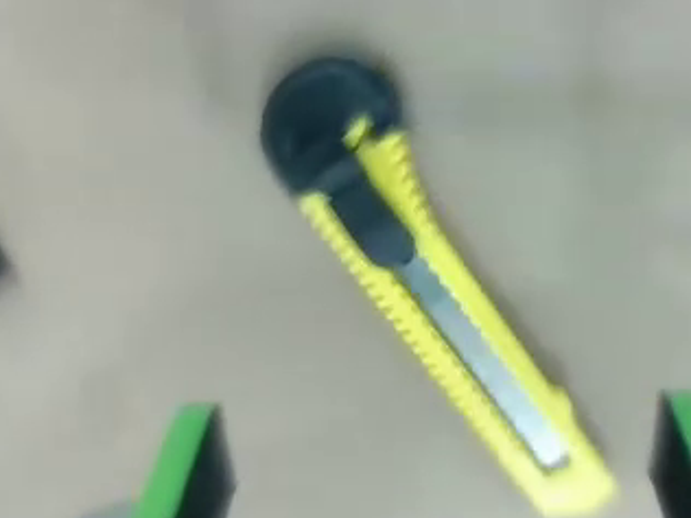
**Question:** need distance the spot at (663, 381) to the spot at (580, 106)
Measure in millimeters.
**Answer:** Roughly 82 millimeters.

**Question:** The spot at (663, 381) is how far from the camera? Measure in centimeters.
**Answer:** 20.7 centimeters.

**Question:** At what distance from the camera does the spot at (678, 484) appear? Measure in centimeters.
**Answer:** Depth: 11.7 centimeters.

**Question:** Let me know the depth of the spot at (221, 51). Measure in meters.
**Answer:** The depth is 0.192 meters.

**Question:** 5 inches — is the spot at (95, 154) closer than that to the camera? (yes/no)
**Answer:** No.

